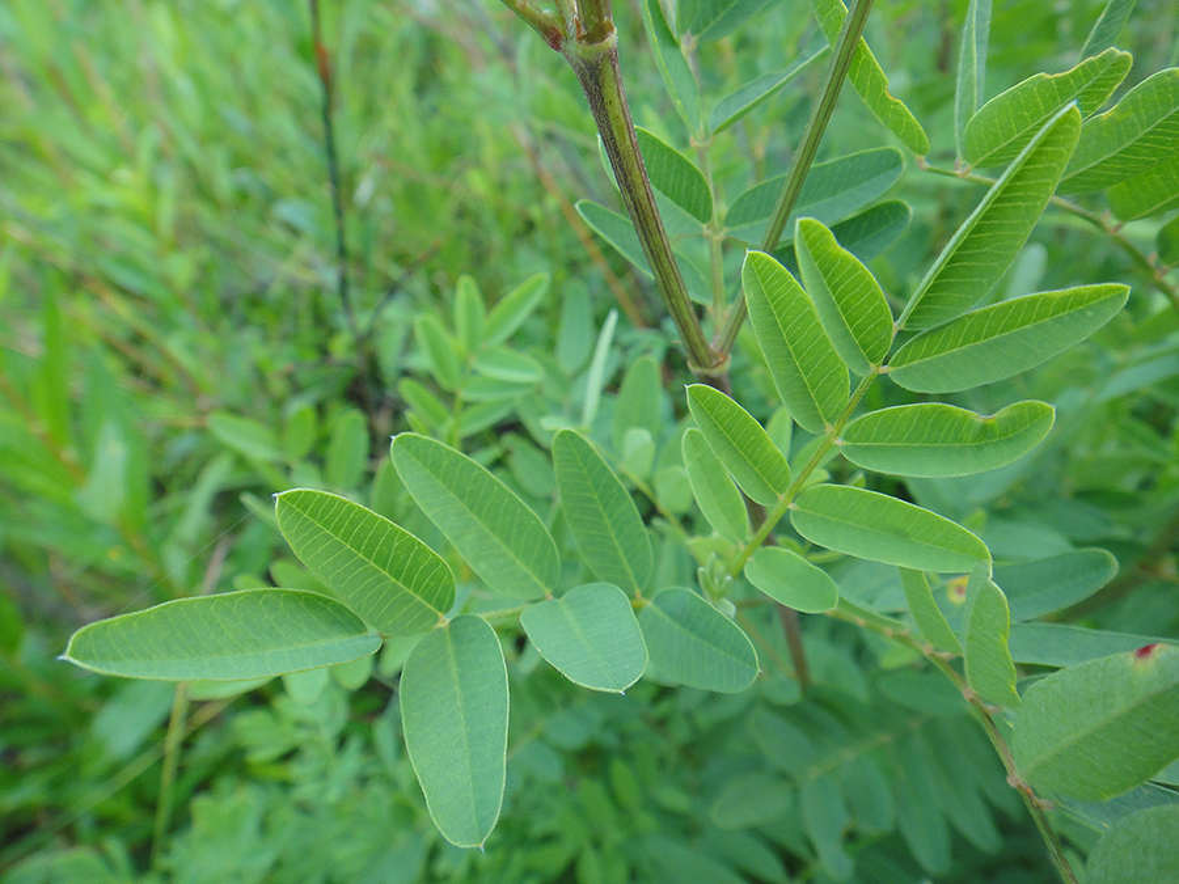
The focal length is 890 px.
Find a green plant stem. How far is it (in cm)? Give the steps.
Pixel: (637, 189)
Edges: (582, 42), (705, 377)
Apparent size = √((705 - 582)² + (377 - 42)²) = 357 px
Physical size ≈ 3.9 cm
Depth = focal length × physical size / apparent size = 890 × 3.9 / 357 = 9.7 cm
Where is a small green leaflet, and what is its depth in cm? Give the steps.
Pixel: (224, 637)
Edges: (67, 647), (379, 637)
Apparent size = √((379 - 67)² + (647 - 637)²) = 312 px
Physical size ≈ 3.2 cm
Depth = focal length × physical size / apparent size = 890 × 3.2 / 312 = 9.1 cm
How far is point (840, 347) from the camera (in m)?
0.100
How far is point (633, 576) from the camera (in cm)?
12.2
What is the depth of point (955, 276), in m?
0.091
